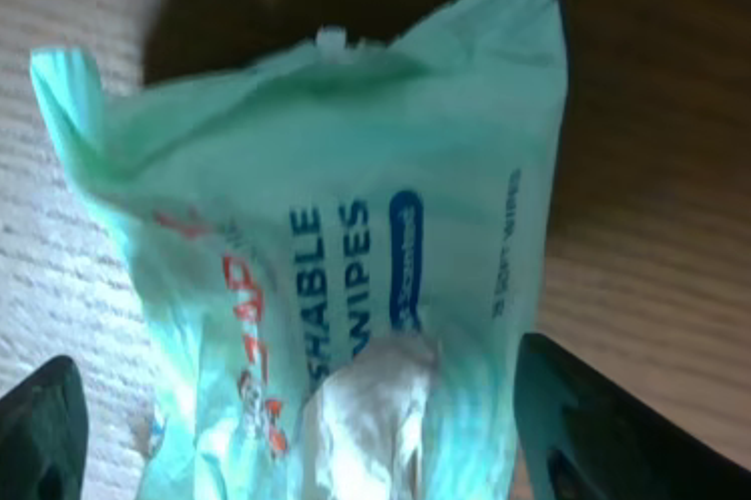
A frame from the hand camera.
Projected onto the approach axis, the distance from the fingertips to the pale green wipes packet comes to 0.7cm.
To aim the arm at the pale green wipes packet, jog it 0.5cm to the right and 3.2cm up.
